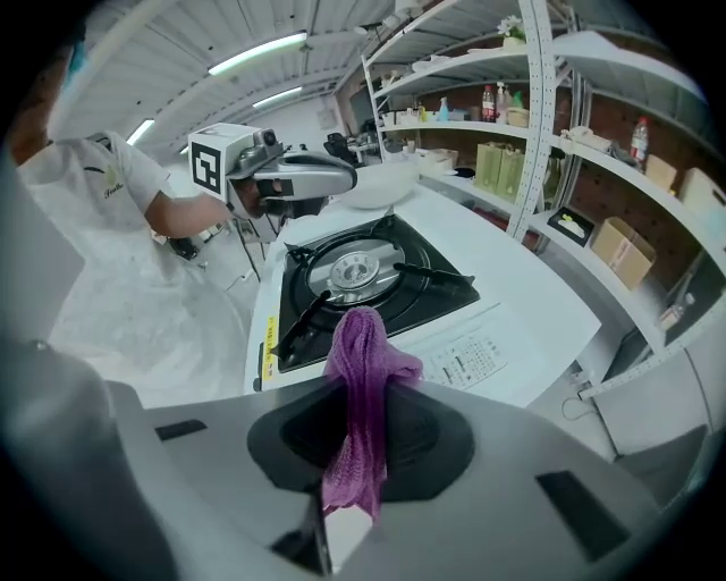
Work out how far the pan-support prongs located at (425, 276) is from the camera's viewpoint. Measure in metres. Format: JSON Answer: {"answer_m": 0.18}
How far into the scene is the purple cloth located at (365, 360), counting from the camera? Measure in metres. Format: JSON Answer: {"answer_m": 0.09}
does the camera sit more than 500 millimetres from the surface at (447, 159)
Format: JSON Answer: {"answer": true}
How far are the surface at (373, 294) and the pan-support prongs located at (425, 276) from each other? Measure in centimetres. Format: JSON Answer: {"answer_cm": 6}
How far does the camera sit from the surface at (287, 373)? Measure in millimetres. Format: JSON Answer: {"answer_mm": 144}
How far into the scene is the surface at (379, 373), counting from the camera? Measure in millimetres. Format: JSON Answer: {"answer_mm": 92}
